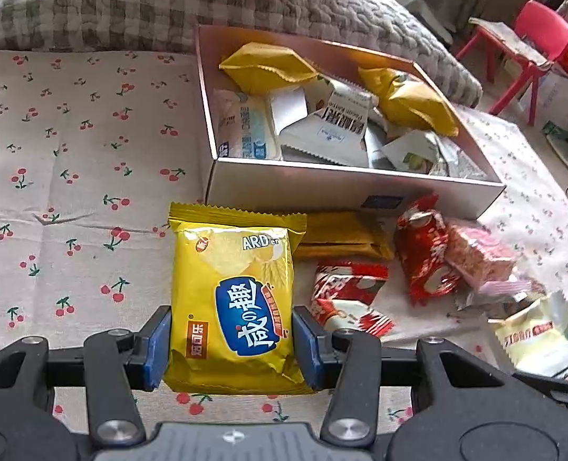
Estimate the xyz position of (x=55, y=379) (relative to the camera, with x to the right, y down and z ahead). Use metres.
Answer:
(-0.055, 0.037, 0.079)

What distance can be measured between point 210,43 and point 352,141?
0.553ft

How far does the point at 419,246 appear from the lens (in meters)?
0.26

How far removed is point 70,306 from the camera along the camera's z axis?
7.48 inches

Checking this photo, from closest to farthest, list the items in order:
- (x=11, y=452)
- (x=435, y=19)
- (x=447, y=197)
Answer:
(x=11, y=452) < (x=447, y=197) < (x=435, y=19)

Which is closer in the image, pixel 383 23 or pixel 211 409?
pixel 211 409

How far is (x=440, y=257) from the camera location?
0.827ft

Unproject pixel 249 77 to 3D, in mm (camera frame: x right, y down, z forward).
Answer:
(-23, -113, 275)

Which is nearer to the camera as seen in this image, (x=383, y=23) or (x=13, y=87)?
(x=13, y=87)

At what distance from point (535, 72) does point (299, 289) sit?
1562mm

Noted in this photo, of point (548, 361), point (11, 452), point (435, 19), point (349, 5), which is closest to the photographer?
point (11, 452)

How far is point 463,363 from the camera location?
0.287ft

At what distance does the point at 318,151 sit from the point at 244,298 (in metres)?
0.20

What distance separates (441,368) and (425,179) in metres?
0.21

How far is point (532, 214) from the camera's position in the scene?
38.3cm

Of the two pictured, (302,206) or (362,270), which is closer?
(362,270)

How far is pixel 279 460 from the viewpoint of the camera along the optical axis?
0.06 metres

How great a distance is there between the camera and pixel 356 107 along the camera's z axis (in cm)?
29.4

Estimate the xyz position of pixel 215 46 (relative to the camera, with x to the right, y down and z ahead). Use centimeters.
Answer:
(-6.2, -17.9, 34.7)

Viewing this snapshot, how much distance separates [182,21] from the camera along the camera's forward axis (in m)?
0.35

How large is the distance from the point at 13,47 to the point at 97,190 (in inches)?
9.04

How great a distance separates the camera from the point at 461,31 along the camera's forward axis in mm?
1829

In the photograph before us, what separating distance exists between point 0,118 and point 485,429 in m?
0.36
